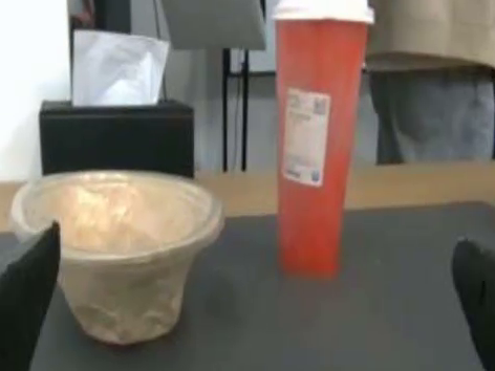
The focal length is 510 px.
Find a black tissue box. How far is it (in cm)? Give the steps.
Location: (137, 138)
Edges: (40, 138), (193, 138)
Span in pixels = 193 - 40 = 153 px
Real span ≈ 19.4 cm
Distance from the camera = focal length · real span / span in pixels = 510 · 19.4 / 153 = 64.7 cm
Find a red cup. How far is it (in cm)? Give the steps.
Location: (322, 18)
Edges: (277, 103), (355, 114)
Span in pixels = √((355 - 277)² + (114 - 103)²) = 79 px
Real span ≈ 6.6 cm
Distance from the camera = focal length · real span / span in pixels = 510 · 6.6 / 79 = 42.6 cm
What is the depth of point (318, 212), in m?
0.446
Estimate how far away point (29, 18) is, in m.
0.743
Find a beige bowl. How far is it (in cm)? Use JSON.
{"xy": [137, 227], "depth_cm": 44.8}
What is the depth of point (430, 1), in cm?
111.9
